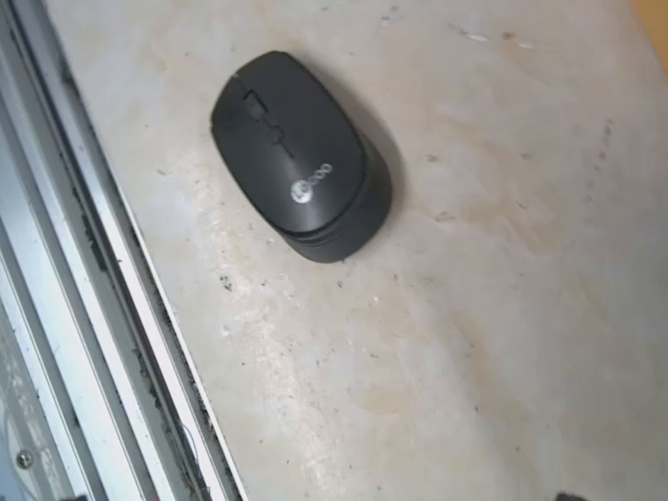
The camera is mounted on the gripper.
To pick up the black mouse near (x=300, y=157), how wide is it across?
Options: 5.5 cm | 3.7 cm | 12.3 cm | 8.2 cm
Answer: 5.5 cm
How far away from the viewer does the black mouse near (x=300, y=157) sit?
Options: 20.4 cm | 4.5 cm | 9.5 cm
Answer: 20.4 cm
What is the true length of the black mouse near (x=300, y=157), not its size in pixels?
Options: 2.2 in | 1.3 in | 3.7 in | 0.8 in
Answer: 3.7 in
